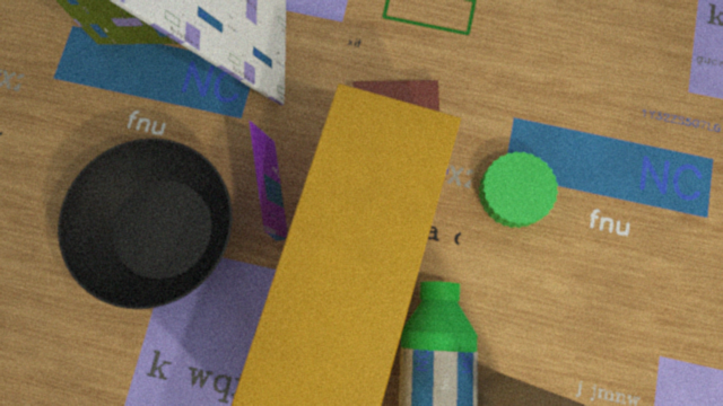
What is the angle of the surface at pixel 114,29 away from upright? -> 0 deg
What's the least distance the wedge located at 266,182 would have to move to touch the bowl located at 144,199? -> 24 mm
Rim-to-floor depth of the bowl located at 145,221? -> 36 mm
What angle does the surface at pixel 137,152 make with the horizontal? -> 60 deg
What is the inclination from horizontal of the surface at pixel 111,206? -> 51 deg
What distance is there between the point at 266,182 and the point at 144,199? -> 111 mm
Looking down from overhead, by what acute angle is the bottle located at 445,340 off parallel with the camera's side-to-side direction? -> 87 deg
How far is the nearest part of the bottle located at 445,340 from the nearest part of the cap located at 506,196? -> 64 mm
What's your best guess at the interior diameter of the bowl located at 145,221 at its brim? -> 127 mm
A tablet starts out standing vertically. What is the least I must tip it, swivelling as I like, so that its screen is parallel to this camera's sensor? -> 78 deg
